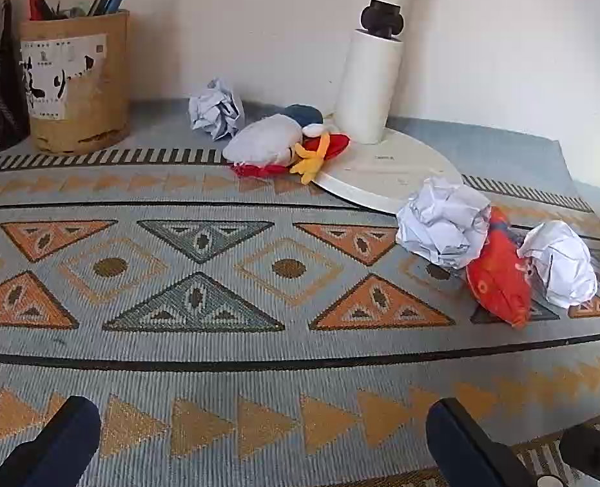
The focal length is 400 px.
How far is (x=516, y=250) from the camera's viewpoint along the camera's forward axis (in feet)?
0.768

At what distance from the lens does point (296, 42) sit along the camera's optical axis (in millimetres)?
360

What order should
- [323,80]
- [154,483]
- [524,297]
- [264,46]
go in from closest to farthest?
[154,483] → [524,297] → [264,46] → [323,80]

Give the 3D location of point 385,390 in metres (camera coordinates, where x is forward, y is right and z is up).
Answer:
(0.169, 0.040, -0.066)

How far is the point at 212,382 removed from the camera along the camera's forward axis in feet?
0.513

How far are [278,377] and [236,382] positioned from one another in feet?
0.061

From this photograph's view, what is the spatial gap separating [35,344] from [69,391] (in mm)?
33

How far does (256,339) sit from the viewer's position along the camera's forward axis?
180 mm

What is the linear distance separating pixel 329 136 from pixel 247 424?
0.726ft

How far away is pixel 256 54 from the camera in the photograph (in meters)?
0.361

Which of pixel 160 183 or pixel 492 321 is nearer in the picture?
pixel 492 321

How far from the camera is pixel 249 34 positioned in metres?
0.347

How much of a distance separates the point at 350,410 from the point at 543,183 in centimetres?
42.9

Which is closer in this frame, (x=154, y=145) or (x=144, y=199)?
(x=144, y=199)

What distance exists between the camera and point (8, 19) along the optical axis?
25.3cm

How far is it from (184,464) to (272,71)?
0.359m

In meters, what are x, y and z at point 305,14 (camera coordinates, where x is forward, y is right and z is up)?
(0.342, 0.011, 0.225)

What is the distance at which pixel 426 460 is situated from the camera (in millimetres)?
143

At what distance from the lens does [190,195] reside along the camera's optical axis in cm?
26.6

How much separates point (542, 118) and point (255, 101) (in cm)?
37.9

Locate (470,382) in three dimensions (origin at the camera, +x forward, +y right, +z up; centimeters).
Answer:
(17.9, 8.9, -6.8)

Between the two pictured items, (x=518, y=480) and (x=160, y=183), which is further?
(x=160, y=183)

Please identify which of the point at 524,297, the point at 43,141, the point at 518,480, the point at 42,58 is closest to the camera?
the point at 518,480
